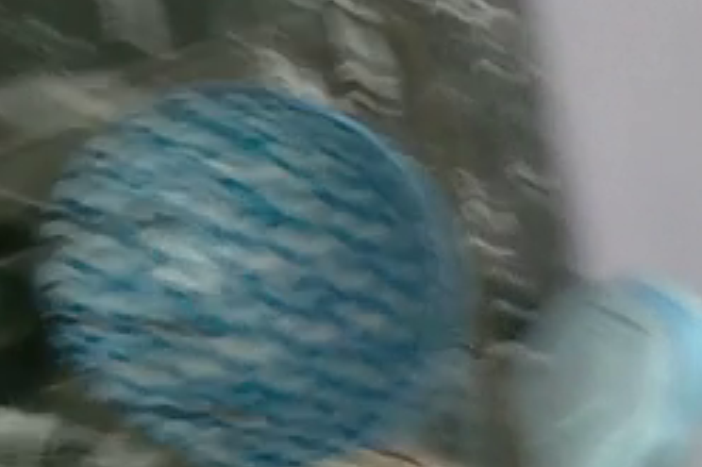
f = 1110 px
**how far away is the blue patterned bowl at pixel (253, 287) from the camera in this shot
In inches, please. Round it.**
13 inches.

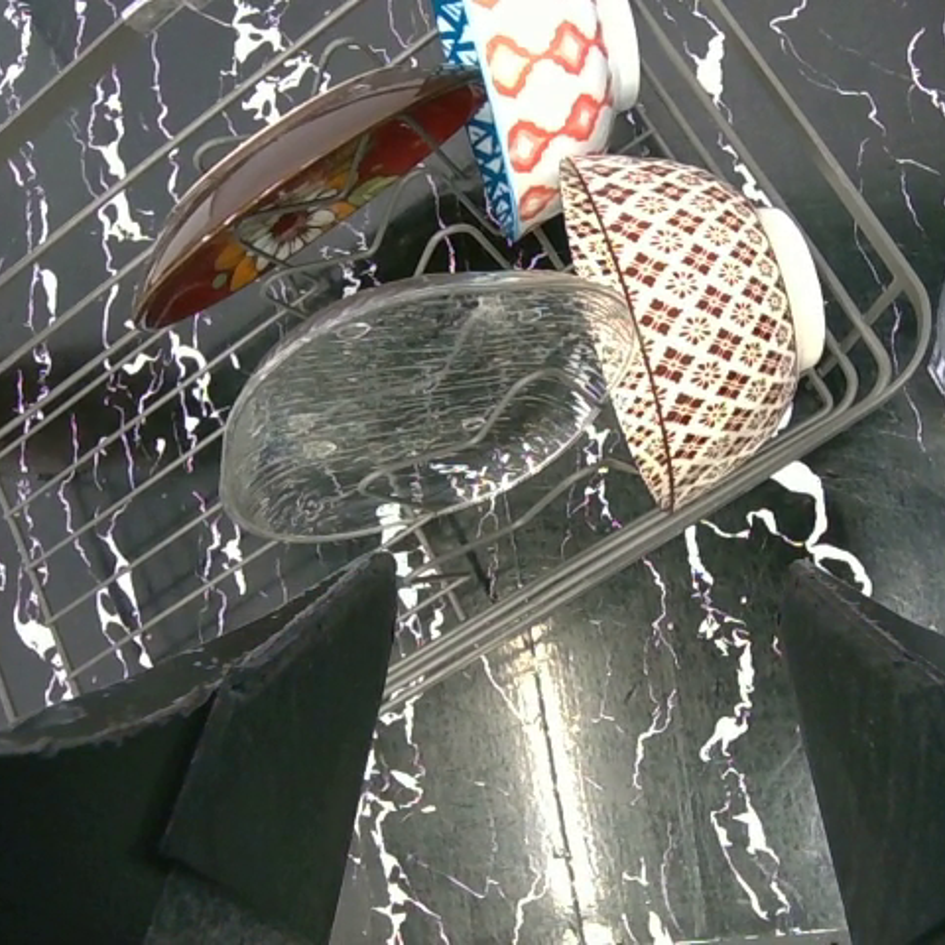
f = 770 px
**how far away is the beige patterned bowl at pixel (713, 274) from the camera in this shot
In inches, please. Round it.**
9 inches.

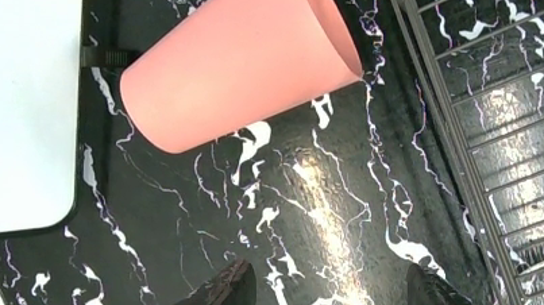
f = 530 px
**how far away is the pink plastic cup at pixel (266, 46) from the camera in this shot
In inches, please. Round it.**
11 inches.

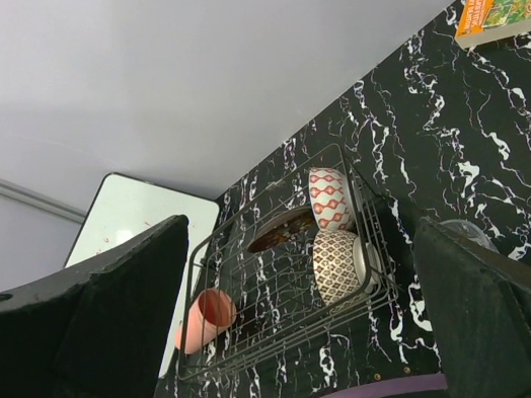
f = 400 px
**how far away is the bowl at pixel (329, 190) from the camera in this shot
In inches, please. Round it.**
23 inches.

